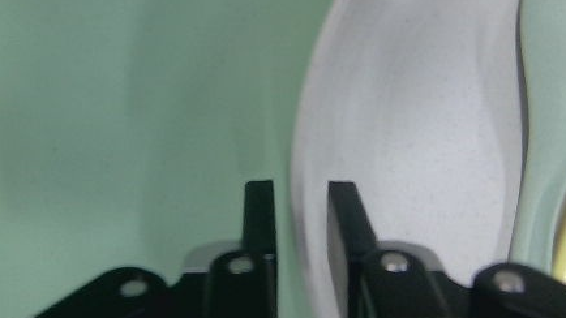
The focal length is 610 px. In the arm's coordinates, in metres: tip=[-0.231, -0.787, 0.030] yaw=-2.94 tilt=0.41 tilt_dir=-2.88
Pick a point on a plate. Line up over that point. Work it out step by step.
Plate: at (410, 110)
Going straight down, the gripper lands at: (300, 220)
Gap right in the image: about 0.040 m
Gap up in the image: about 0.024 m
Image right, in the arm's axes = (cos(yaw), sin(yaw)) = (cos(-2.94), sin(-2.94)) = (-0.980, -0.200)
Image up, in the arm's axes = (-sin(yaw), cos(yaw)) = (0.200, -0.980)
Move = gap right * image right + gap up * image up = 0.040 * (-0.980, -0.200) + 0.024 * (0.200, -0.980) = (-0.034, -0.032) m
Target = tip + move = (-0.231, -0.787) + (-0.034, -0.032) = (-0.265, -0.819) m
Length of the move = sqrt((-0.034)^2 + (-0.032)^2) = 0.047 m
Lined up before moving (within 0.02 m)? 0.047 >= 0.02, so no
